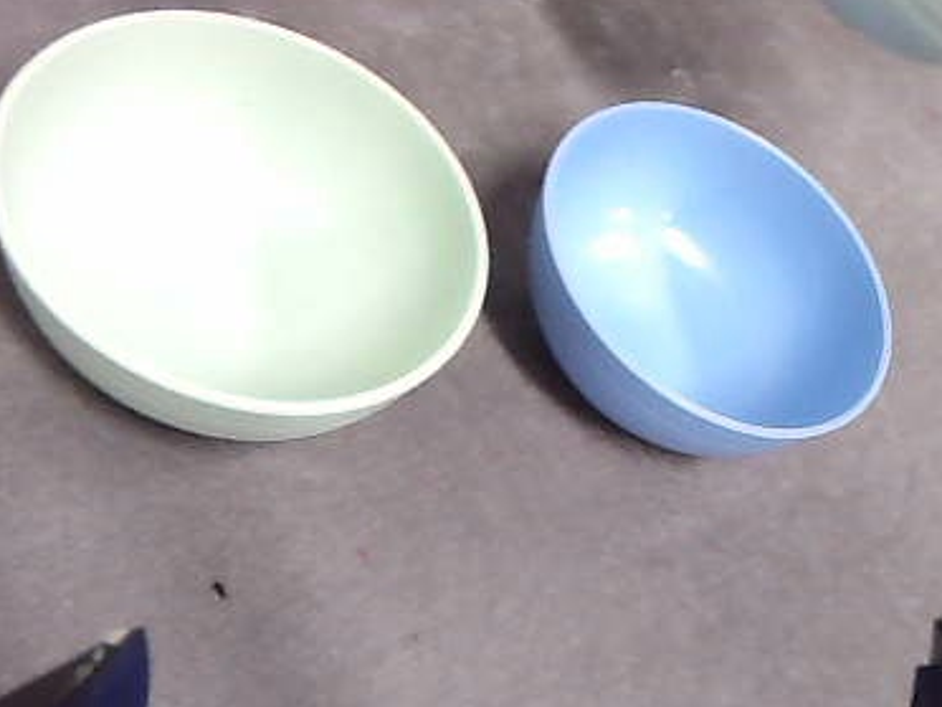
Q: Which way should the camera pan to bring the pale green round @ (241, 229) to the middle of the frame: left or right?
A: left
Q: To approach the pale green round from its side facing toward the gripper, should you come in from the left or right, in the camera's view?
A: right
